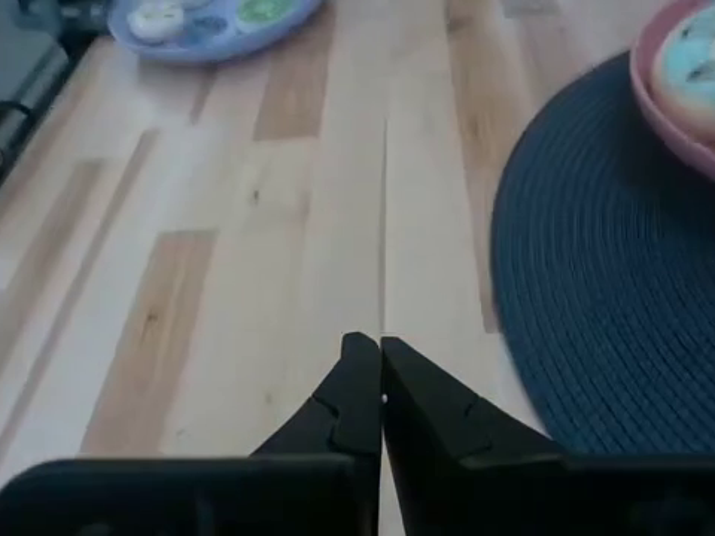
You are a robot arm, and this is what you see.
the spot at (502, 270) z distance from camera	8.7 in
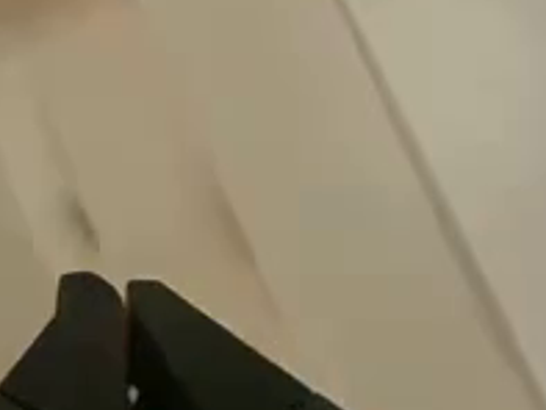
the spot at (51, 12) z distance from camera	8.3 in
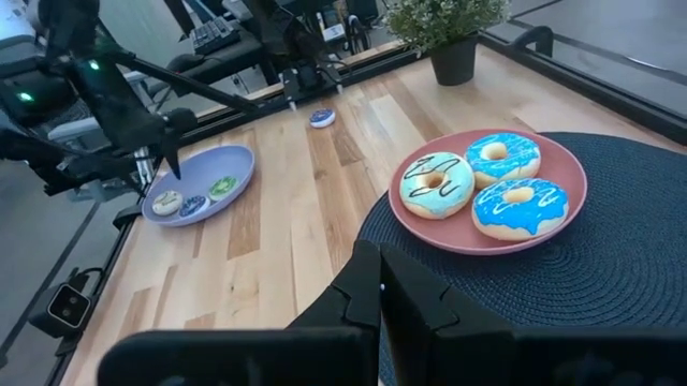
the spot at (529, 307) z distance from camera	11.1 in
